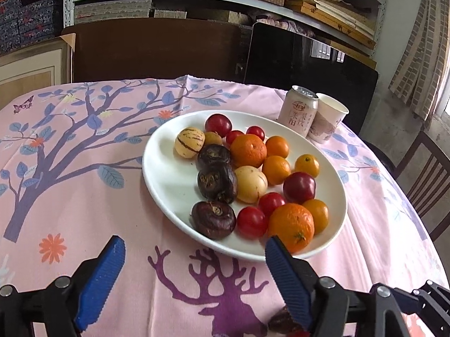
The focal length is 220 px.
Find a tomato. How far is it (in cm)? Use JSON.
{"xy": [250, 220], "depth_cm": 19.2}
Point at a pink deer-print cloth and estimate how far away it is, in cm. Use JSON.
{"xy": [50, 179], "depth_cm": 23.0}
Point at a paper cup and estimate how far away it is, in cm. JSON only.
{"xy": [330, 113], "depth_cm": 32.1}
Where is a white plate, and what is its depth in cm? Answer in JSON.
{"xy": [171, 176], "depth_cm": 24.8}
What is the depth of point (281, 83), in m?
0.975
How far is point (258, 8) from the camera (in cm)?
83.2
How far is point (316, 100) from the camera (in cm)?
31.6
